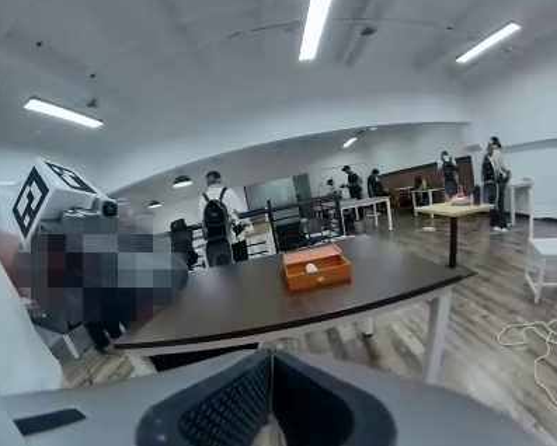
Q1. In this image, is point (393, 327) over 8 ft away from the camera?
1. No
2. Yes
A1. 1. No

Q2. From the camera, how far is point (215, 76)?
1. 11 ft
2. 7 ft
A2. 1. 11 ft

Q3. Estimate the real-world distance between point (254, 101) and point (393, 327).
1. 18 ft
2. 13 ft
3. 9 ft
A3. 2. 13 ft

